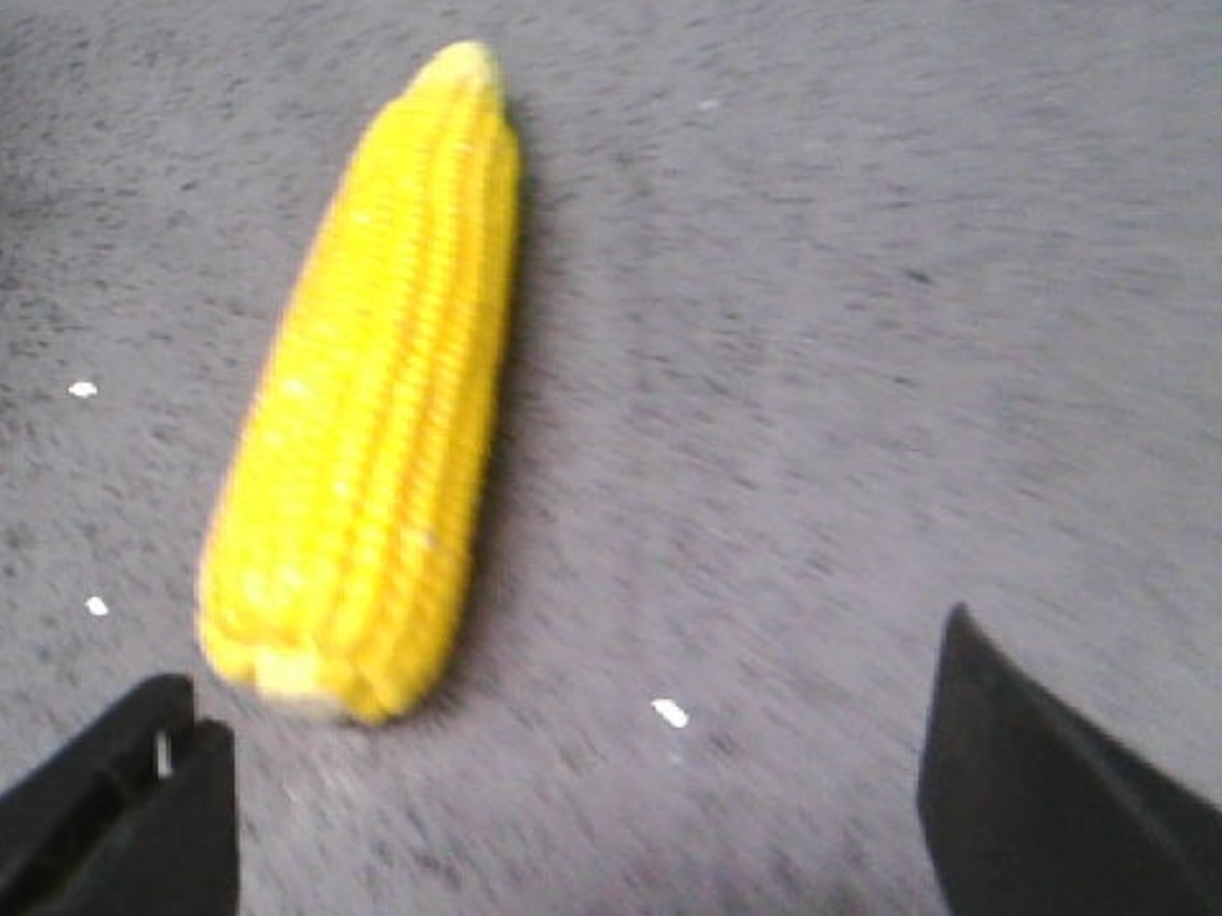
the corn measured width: 4.8cm
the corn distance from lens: 23.6cm
